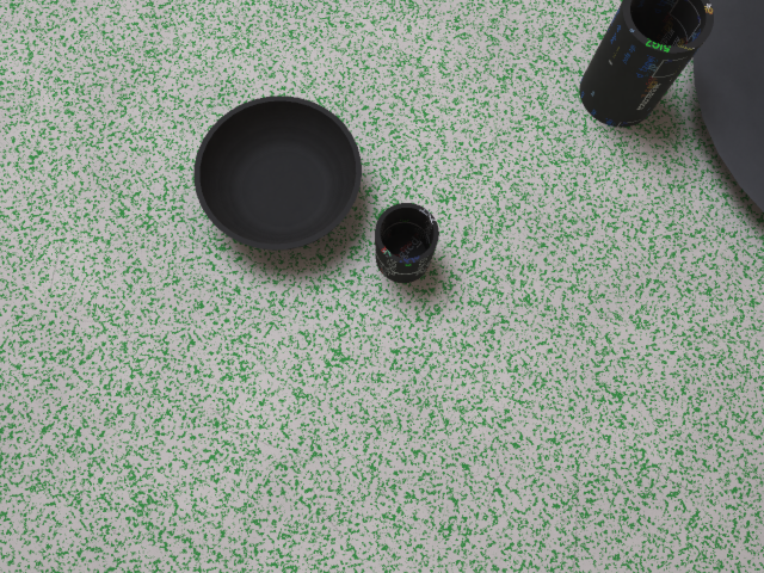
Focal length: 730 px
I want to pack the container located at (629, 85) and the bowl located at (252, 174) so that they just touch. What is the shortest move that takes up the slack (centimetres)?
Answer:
13.6 centimetres
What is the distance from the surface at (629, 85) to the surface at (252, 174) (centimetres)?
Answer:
20.6 centimetres
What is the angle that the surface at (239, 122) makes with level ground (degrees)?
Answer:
68 degrees
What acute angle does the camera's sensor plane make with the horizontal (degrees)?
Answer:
16 degrees
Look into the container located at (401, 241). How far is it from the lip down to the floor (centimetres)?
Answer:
3.5 centimetres
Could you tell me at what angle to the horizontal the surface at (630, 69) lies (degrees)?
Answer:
90 degrees
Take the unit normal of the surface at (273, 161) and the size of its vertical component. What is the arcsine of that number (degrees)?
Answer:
90 degrees
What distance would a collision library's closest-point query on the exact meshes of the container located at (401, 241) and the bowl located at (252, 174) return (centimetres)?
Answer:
1.7 centimetres
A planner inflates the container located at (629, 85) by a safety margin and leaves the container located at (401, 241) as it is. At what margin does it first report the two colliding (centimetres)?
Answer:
12.4 centimetres
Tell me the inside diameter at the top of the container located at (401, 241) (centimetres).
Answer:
2.7 centimetres
